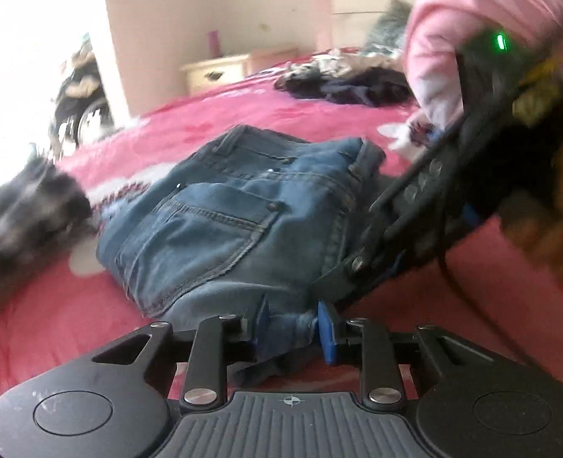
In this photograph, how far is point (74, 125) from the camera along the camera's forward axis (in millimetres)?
1741

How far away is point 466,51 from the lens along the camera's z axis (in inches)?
5.27

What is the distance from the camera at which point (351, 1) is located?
1.159 meters

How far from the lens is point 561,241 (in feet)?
0.358

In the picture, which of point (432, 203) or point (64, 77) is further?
point (64, 77)

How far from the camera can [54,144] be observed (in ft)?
5.722

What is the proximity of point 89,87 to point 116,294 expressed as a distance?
6.739 ft

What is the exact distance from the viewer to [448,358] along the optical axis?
0.076m

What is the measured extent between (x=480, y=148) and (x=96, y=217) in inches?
16.91

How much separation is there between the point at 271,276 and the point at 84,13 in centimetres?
222.3

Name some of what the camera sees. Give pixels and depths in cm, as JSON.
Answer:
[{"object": "folded blue denim jeans", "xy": [234, 225], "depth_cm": 21.0}, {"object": "cream bedside cabinet", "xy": [216, 70], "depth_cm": 148.1}]

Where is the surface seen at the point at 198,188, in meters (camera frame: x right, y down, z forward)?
(-0.069, -0.034, 0.253)

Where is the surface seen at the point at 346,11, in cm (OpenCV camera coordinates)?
(30.0, -104.0, 120.3)

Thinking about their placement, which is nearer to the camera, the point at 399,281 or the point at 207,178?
the point at 399,281

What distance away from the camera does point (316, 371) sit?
0.547 ft

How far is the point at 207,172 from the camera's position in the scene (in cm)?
29.3

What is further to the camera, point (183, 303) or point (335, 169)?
point (335, 169)

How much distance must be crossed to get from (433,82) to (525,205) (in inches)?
12.61
